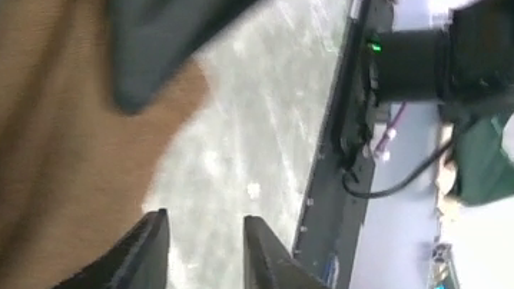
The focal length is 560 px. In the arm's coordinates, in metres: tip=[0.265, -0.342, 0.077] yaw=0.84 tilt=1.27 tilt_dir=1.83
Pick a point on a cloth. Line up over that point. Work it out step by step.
Cloth: pixel (35, 176)
Going straight down, the gripper lands at: (70, 218)
Error right in the image ≈ -0.010 m
Error up in the image ≈ 0.013 m
Image right, in the arm's axes = (cos(yaw), sin(yaw)) = (cos(0.84), sin(0.84)) = (0.667, 0.745)
Image up, in the arm's axes = (-sin(yaw), cos(yaw)) = (-0.745, 0.667)
Move = error right × image right + error up × image up = -0.010 × (0.667, 0.745) + 0.013 × (-0.745, 0.667) = (-0.016, 0.001) m
New position = tip + move = (0.265, -0.342) + (-0.016, 0.001) = (0.249, -0.341) m
Length of the move = √((-0.016)² + 0.001²) = 0.016 m
Already lined up (within 0.02 m)? 0.016 < 0.02, so yes
